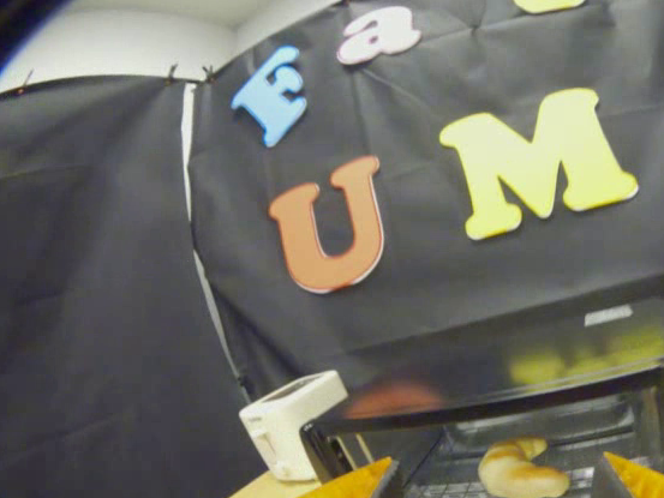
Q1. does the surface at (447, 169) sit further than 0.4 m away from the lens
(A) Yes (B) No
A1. (A) Yes

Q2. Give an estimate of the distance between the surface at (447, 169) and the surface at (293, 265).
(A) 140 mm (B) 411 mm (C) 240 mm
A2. (B) 411 mm

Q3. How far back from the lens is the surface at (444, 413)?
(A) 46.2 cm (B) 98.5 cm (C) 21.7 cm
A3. (C) 21.7 cm

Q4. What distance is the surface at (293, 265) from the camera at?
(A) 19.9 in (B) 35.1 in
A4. (B) 35.1 in

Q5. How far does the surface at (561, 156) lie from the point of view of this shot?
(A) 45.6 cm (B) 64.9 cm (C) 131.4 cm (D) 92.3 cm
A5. (B) 64.9 cm

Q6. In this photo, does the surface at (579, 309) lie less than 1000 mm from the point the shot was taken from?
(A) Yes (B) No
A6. (A) Yes

